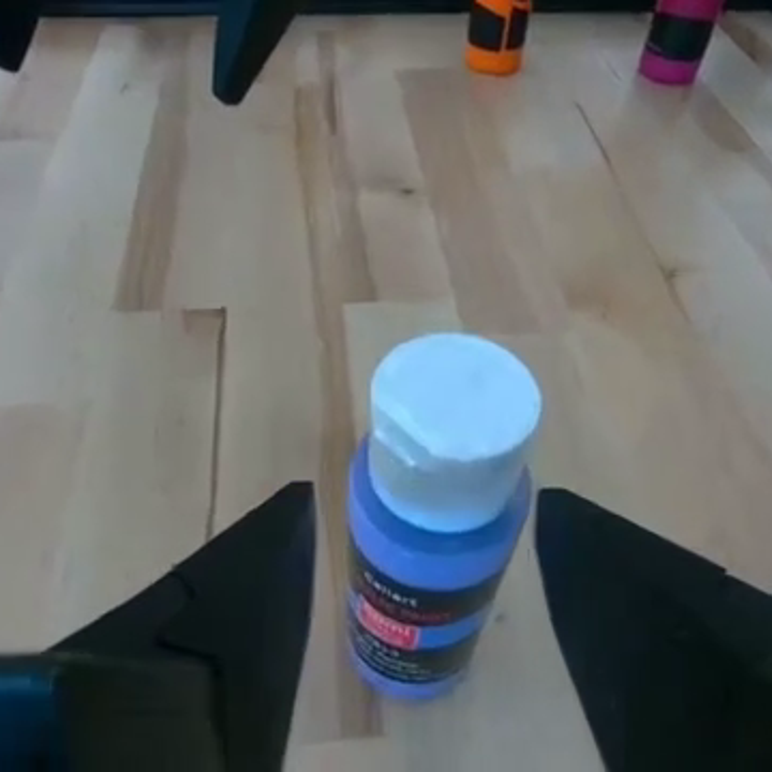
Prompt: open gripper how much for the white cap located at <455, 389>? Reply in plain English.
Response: I'd estimate 2.4cm.

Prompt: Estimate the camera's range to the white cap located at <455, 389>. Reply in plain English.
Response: About 10.9cm from the camera.

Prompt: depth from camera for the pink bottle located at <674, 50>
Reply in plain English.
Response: It's about 38.7cm away.

